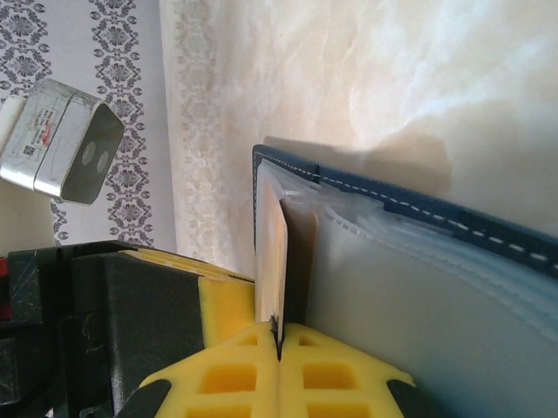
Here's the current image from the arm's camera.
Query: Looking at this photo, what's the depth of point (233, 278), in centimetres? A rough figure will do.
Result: 15 centimetres, roughly.
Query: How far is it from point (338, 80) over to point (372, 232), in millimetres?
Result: Somewhere around 43 millimetres.
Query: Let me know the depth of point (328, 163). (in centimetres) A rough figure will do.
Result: 10 centimetres.
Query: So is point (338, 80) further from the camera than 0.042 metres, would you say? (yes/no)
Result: yes
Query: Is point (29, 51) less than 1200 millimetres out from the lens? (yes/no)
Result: yes
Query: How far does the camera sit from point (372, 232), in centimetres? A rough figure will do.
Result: Close to 8 centimetres.
